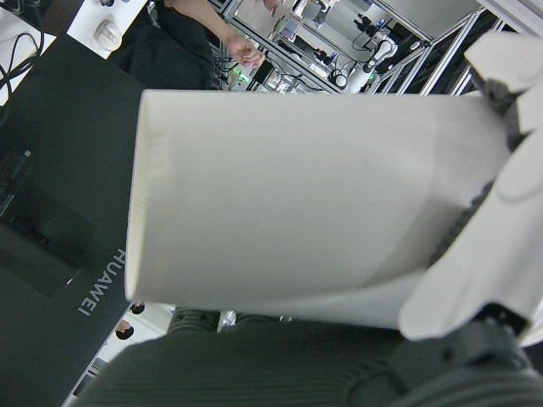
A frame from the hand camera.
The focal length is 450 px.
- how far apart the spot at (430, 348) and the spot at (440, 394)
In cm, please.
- 1.1 cm.
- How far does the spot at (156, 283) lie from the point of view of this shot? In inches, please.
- 4.3 in.
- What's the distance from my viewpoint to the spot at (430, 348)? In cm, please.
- 8.6 cm.
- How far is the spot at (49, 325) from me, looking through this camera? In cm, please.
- 64.6 cm.
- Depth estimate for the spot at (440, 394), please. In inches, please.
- 3.0 in.
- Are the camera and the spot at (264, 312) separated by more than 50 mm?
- Yes.
